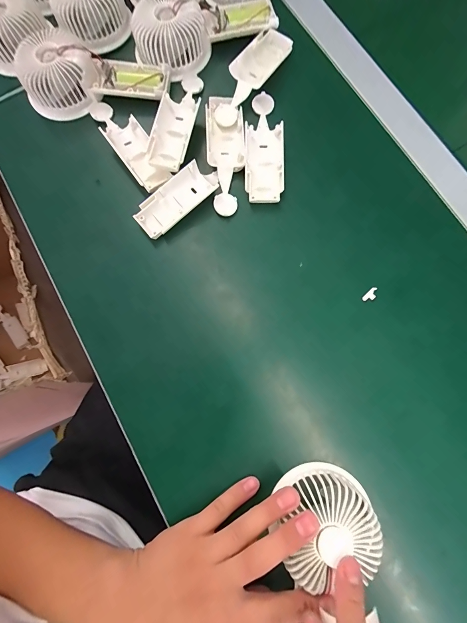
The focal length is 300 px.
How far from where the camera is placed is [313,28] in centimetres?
37.1

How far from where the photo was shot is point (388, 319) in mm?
413

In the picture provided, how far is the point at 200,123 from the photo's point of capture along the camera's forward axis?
32.5cm

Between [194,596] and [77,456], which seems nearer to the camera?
[194,596]

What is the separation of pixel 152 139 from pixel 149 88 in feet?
0.200

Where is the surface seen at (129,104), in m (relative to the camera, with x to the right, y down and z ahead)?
(-0.112, -0.222, 0.324)

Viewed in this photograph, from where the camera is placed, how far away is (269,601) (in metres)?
0.224

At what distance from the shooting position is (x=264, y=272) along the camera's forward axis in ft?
1.220

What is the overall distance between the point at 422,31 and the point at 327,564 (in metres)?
0.700

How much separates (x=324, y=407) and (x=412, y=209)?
0.981 feet

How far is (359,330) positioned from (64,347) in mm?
435

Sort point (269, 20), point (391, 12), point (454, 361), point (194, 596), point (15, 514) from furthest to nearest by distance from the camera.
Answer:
1. point (391, 12)
2. point (454, 361)
3. point (269, 20)
4. point (15, 514)
5. point (194, 596)

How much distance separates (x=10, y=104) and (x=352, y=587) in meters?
0.561

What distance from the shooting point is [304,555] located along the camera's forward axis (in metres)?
0.223

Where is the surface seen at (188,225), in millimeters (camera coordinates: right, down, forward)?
(-48, -90, 318)

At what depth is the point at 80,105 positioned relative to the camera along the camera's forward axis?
1.089ft

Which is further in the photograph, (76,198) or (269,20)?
(76,198)

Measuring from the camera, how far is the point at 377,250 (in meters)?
0.392

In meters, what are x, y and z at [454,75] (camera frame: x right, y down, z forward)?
(0.379, -0.405, 0.518)

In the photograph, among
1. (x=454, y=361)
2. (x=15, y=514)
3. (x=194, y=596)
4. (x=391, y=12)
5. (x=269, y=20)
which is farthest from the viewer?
(x=391, y=12)

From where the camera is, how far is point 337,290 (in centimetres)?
40.9

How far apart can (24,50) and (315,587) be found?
0.547m

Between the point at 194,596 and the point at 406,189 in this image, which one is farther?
the point at 406,189
